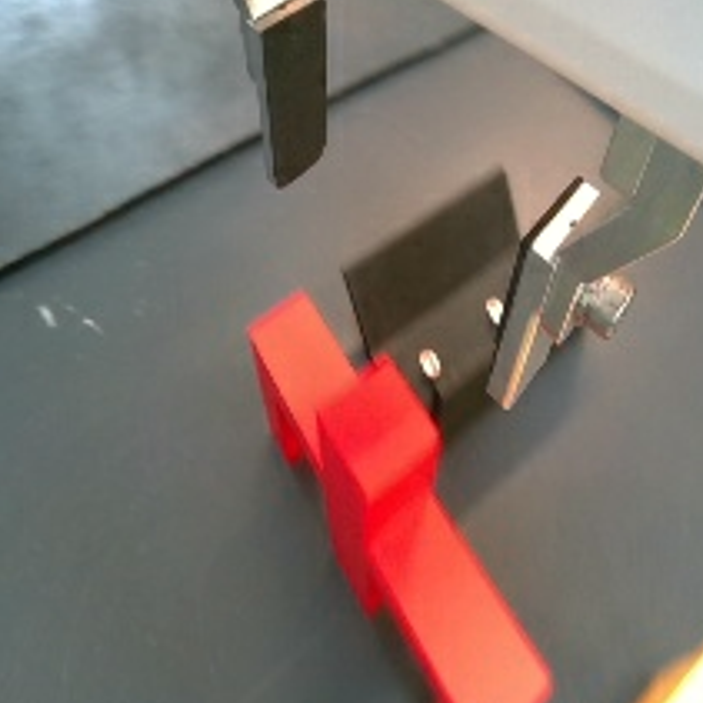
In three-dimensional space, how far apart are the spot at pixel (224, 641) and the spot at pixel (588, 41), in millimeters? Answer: That's roughly 235 mm.
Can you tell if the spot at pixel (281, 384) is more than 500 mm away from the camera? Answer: nope
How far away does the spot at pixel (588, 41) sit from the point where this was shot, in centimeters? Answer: 6.4 cm, roughly.
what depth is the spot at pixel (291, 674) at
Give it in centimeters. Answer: 23.3 cm.
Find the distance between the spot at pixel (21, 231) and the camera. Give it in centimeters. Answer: It's about 34.2 cm away.
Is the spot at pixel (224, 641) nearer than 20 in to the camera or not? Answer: yep
